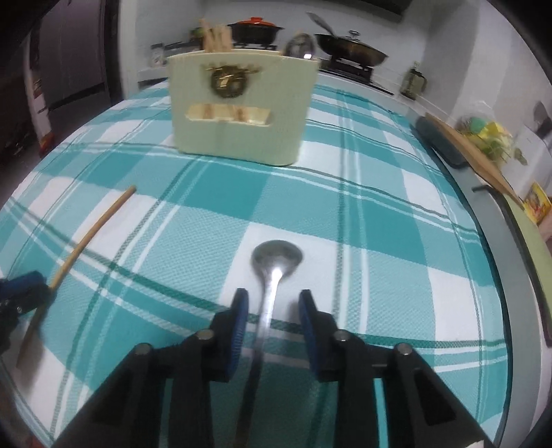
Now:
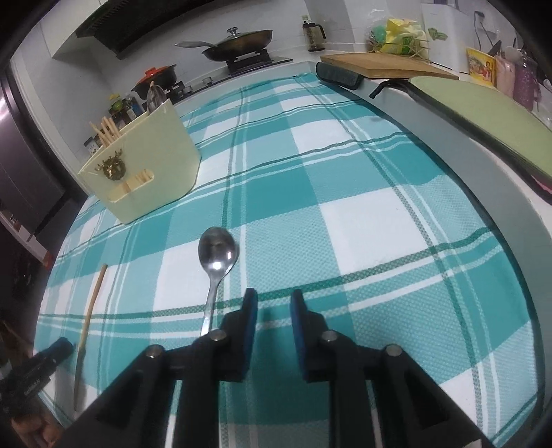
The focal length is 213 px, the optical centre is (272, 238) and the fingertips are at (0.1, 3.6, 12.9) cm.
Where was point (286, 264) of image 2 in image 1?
[404, 315]
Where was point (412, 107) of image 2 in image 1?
[499, 222]
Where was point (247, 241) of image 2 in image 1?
[370, 270]
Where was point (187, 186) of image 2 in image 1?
[289, 158]
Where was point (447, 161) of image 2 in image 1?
[501, 276]
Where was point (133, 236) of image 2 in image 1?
[193, 174]
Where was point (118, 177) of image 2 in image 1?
[225, 95]
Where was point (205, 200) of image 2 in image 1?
[314, 189]
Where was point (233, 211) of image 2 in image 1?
[351, 225]
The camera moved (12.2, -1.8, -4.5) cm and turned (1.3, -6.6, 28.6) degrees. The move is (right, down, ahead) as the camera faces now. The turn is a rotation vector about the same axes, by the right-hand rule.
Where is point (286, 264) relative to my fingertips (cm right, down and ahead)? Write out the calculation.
In image 1: (404, 315)
Lens distortion: too large to triangulate
Estimated depth ≈ 16.7 cm
Right of the camera = (x − centre x) × depth ÷ focal length = (286 − 272) × 16.7 ÷ 213 = 1.1 cm
Down from the camera = (y − centre y) × depth ÷ focal length = (264 − 238) × 16.7 ÷ 213 = 2.0 cm
Offset = (right, down, depth) − fingertips = (1.1, 2.0, 16.7) − (0.1, 3.6, 12.9) = (1.0, -1.6, 3.8) cm
Between the fingers? no
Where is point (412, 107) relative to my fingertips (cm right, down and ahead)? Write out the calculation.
In image 1: (499, 222)
Lens distortion: too large to triangulate
Estimated depth ≈ 17.7 cm
Right of the camera ≈ 16.8 cm
Down from the camera ≈ -15.7 cm
Offset = (right, down, depth) − fingertips = (16.8, -15.7, 17.7) − (0.1, 3.6, 12.9) = (16.7, -19.3, 4.8) cm
Between the fingers? no
